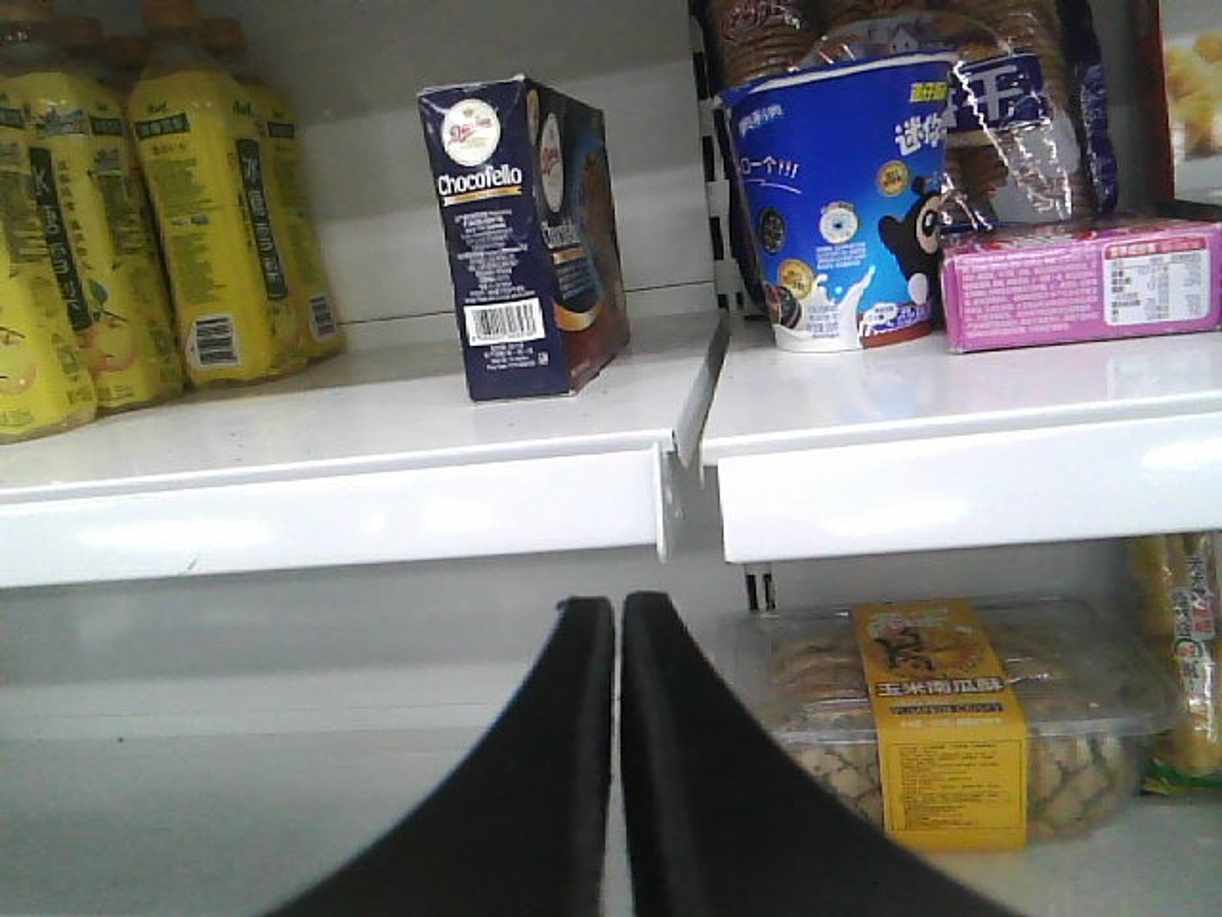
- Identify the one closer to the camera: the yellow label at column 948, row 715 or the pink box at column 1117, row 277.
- The pink box is closest.
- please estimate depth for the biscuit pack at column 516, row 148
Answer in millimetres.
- The camera is 345 millimetres from the biscuit pack at column 516, row 148.
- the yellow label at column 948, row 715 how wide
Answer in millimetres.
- Probably around 72 millimetres.
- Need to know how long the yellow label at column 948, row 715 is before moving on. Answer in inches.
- 6.0 inches.
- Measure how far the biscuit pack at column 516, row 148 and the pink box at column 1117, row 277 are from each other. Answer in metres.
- 0.213 metres or so.
